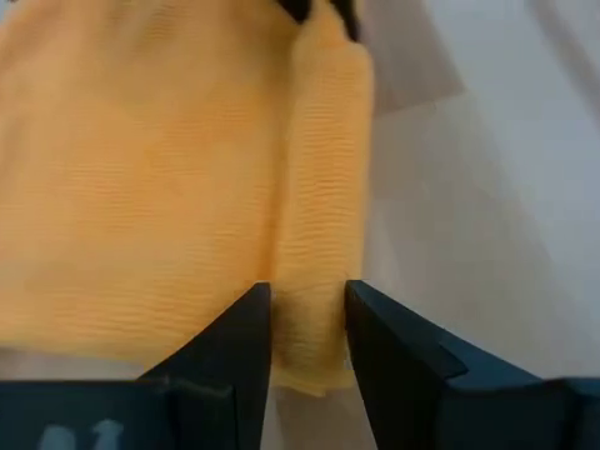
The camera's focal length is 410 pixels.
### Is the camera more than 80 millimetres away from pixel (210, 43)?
yes

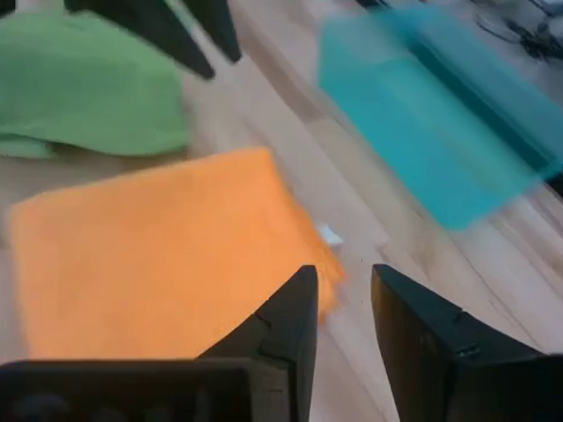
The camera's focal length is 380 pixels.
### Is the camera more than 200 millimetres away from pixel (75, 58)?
yes

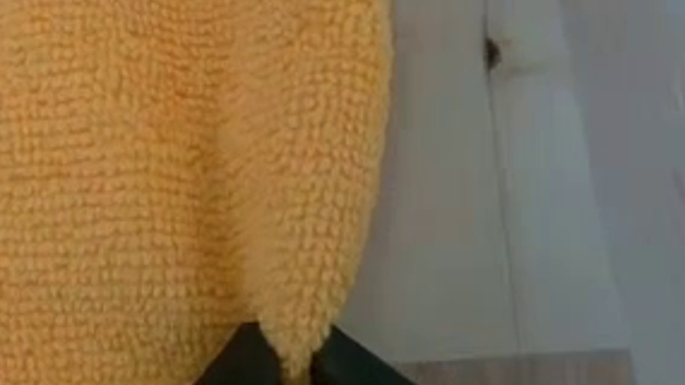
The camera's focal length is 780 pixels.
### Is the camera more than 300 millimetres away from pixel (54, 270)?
no

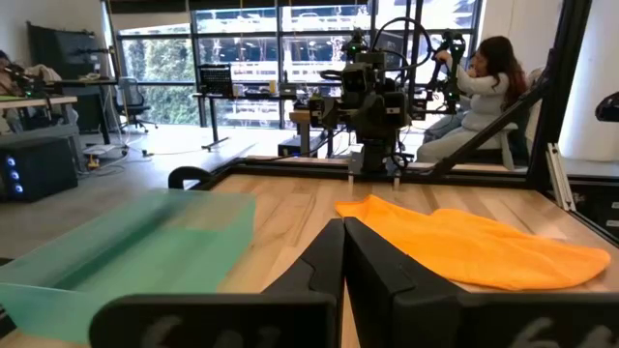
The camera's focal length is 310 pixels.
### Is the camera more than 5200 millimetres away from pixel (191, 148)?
no

